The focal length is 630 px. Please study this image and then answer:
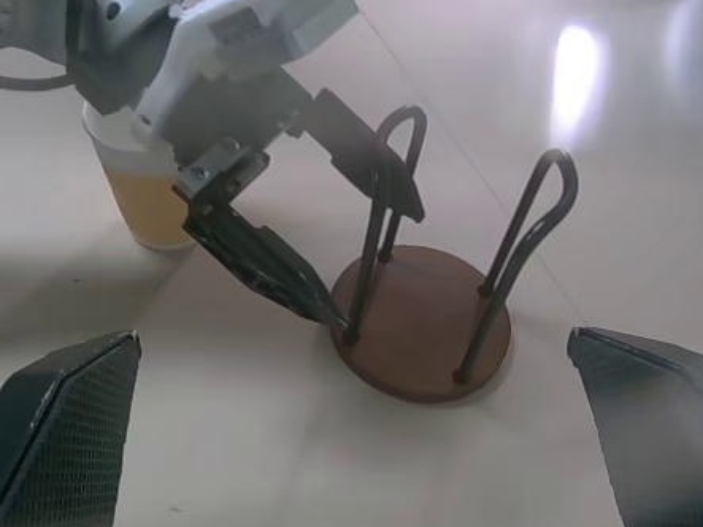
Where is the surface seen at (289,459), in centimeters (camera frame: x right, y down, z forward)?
(-3.0, 9.5, 29.9)

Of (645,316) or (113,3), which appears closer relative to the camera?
(113,3)

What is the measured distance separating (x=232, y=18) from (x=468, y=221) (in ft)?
0.816

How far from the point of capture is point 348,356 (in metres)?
0.334

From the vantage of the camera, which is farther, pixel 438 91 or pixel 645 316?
pixel 438 91

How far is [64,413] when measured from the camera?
0.069m

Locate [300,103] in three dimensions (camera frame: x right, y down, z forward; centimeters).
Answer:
(-2.2, -6.7, 26.5)

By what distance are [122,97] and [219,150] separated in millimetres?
49

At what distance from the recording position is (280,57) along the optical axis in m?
0.215

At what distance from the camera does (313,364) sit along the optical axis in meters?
0.335

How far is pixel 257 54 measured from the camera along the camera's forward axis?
217 mm

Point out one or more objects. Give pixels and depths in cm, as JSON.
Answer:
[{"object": "holder", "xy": [424, 324], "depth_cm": 35.5}]

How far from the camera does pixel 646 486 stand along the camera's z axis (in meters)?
0.082

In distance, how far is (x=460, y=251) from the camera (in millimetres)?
402

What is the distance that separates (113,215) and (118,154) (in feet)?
0.274

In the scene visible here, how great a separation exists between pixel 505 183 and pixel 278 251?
24.9cm

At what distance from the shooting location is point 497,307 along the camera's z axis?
36.0 centimetres

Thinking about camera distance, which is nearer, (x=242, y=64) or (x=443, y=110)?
(x=242, y=64)
